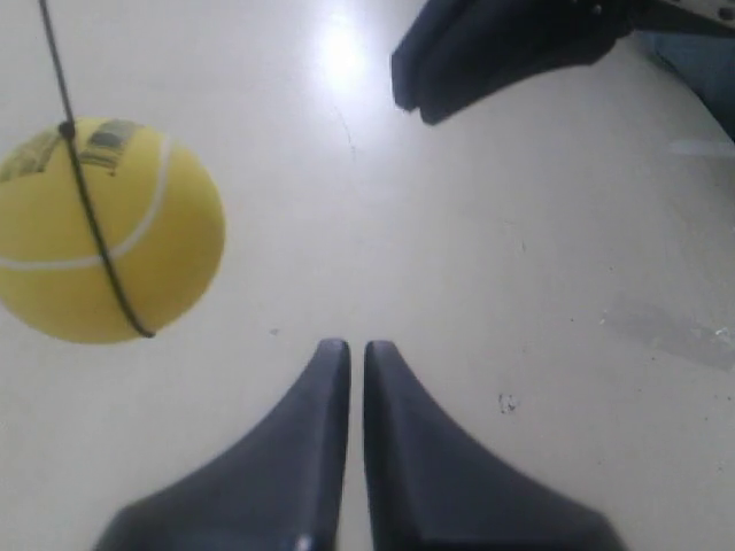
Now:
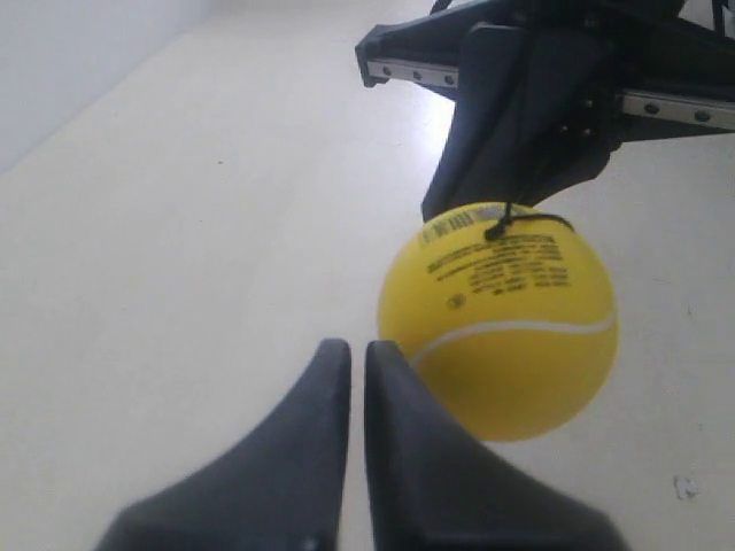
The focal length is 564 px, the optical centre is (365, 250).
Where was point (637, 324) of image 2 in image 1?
[479, 262]
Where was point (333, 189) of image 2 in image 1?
[197, 142]
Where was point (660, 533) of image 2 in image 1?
[485, 443]
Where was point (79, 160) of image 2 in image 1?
out of view
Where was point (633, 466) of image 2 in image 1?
[466, 388]
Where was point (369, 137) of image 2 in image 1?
[235, 84]
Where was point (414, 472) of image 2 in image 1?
on the gripper
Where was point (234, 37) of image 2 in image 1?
out of view
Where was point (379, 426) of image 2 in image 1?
on the gripper
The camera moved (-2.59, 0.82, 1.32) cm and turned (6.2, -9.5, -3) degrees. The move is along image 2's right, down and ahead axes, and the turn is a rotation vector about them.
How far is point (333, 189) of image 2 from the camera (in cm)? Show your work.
Match in image 1: (197, 142)
Lens distortion: small
With the camera's turn undone = (197, 142) rotated by (-6.2, 9.5, 3) degrees = (301, 201)
Disparity in x = 301 - 333 = -32 px
Pixels from centre = 301 - 365 = -64 px
Depth = (focal length * move right - pixels from centre * move ahead) / disparity = (564 * (-2.59) - (-64) * 1.32) / (-32) = (-1460.76 - (-84.48)) / (-32) = -1376.28 / (-32) = 43.0 cm
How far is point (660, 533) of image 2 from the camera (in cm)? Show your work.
Match in image 1: (485, 443)
Lens distortion: small
With the camera's turn undone = (485, 443) rotated by (-6.2, 9.5, 3) degrees = (582, 536)
Disparity in x = 582 - 660 = -78 px
Pixels from centre = 582 - 365 = 217 px
Depth = (focal length * move right - pixels from centre * move ahead) / disparity = (564 * (-2.59) - 217 * 1.32) / (-78) = (-1460.76 - 286.44) / (-78) = -1747.2 / (-78) = 22.4 cm
